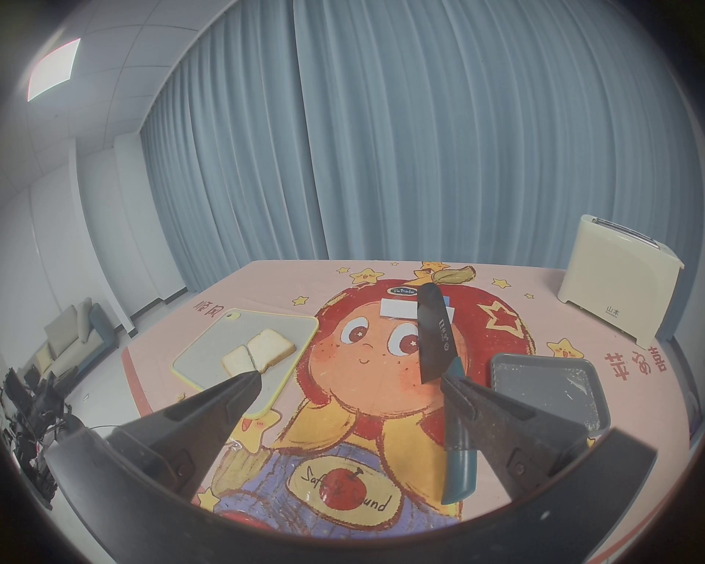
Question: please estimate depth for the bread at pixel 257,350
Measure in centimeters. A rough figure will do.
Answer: Approximately 27 centimetres.

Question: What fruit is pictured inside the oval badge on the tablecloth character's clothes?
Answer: A red apple

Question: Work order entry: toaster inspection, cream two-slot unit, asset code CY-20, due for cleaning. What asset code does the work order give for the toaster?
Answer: The asset code given for the toaster is CY-20.

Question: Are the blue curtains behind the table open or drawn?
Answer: The blue curtains are drawn closed.

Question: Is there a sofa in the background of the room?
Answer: Yes, on the left

